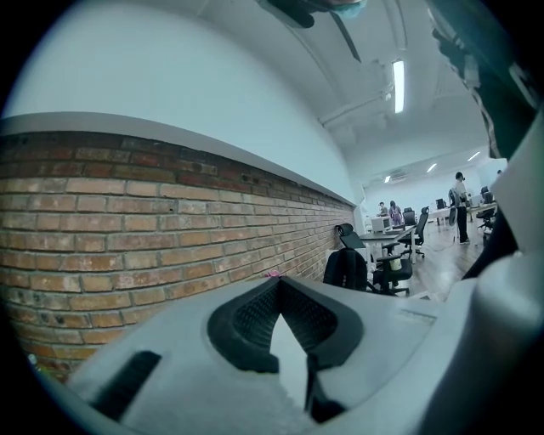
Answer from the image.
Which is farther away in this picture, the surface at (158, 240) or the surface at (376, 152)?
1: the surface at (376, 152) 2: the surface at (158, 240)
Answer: 1
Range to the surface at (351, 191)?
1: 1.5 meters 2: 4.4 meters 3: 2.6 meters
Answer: 3
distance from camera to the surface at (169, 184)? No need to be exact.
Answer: 0.4 meters
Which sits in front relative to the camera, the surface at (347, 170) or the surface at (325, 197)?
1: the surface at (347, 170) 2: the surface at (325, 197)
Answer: 2
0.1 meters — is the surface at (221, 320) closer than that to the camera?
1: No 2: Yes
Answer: 2
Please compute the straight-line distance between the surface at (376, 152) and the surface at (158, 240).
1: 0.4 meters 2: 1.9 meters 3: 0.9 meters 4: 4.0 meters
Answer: 4
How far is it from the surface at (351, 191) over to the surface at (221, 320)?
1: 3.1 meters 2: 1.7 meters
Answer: 1
